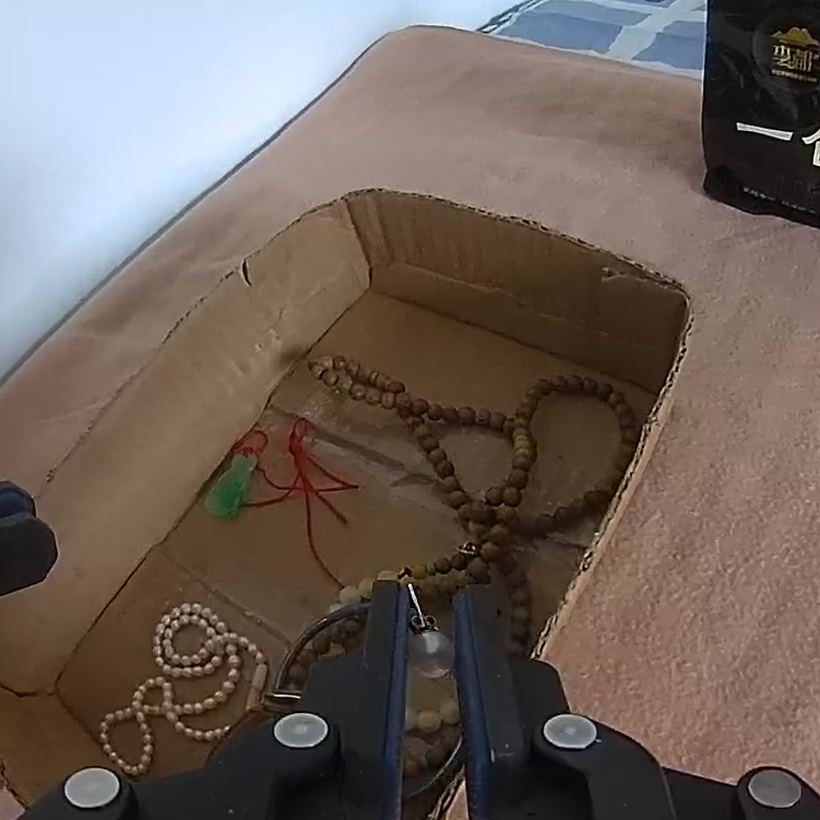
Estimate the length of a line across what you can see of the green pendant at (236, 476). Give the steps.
Physical size ~ 3.0 cm
Opposite edges: (216, 517), (247, 454)
Apparent size = sqrt((247 - 216)**2 + (517 - 454)**2) = 70 px
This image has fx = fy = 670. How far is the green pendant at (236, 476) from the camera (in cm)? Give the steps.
Distance from the camera = focal length * physical size / apparent size = 670 * 3.0 / 70 = 28.7 cm
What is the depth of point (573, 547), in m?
0.232
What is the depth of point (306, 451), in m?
0.280
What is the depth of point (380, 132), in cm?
43.2
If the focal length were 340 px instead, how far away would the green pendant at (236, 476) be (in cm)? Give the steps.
Distance from the camera = focal length * physical size / apparent size = 340 * 3.0 / 70 = 14.6 cm
